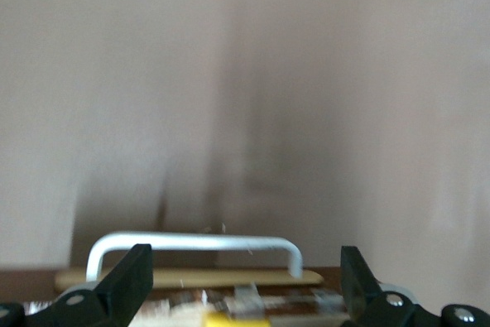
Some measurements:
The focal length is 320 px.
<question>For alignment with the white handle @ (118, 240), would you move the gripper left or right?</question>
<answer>left</answer>
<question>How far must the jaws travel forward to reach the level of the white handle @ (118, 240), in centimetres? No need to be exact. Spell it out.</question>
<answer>twelve centimetres</answer>
